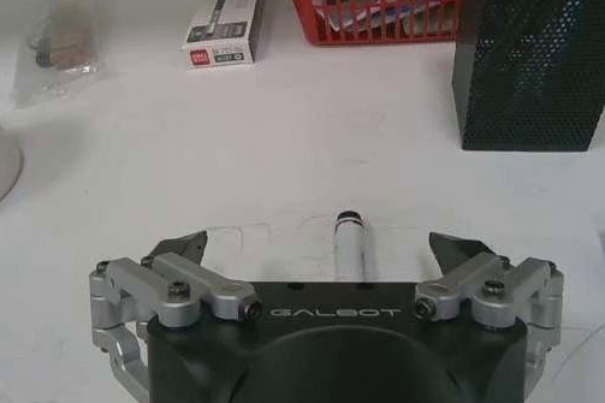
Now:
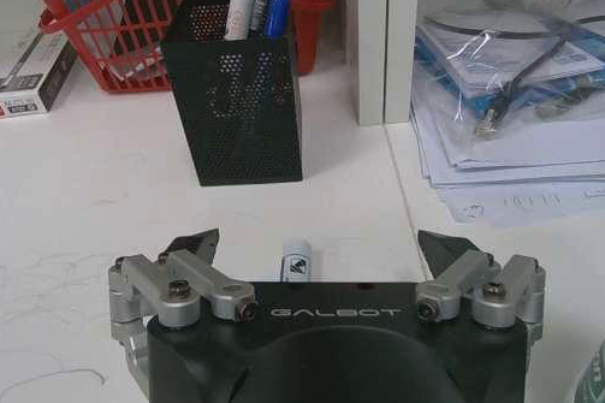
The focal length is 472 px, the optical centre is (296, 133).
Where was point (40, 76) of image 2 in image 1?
[244, 24]
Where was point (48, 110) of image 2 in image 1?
[254, 60]
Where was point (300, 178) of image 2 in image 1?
[585, 147]
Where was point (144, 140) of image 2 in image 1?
[374, 96]
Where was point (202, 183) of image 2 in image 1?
[465, 146]
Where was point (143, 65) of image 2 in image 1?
[366, 14]
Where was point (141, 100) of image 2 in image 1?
[354, 53]
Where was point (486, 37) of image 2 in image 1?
out of view
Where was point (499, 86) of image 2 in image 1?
out of view
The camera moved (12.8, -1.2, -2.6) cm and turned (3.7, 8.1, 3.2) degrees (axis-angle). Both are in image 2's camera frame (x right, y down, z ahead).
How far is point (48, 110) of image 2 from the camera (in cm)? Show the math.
Match in image 1: (254, 60)
Lens distortion: small
Without the rotation = (254, 60) rotated by (-3.7, -8.1, -3.2) degrees = (183, 94)
Parallax in x = 183 − 48 = 135 px
Pixels from centre = 183 − 296 = -113 px
Depth = (focal length × move right − pixels from centre × move ahead) / parallax = (472 × 12.8 − (-113) × (-2.6)) / 135 = (6041.6 − 293.8) / 135 = 5747.8 / 135 = 42.6 cm
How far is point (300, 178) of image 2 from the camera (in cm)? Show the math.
Match in image 1: (585, 147)
Lens distortion: small
Without the rotation = (585, 147) rotated by (-3.7, -8.1, -3.2) degrees = (502, 162)
Parallax in x = 502 − 300 = 202 px
Pixels from centre = 502 − 296 = 206 px
Depth = (focal length × move right − pixels from centre × move ahead) / parallax = (472 × 12.8 − 206 × (-2.6)) / 202 = (6041.6 − (-535.6)) / 202 = 6577.2 / 202 = 32.6 cm
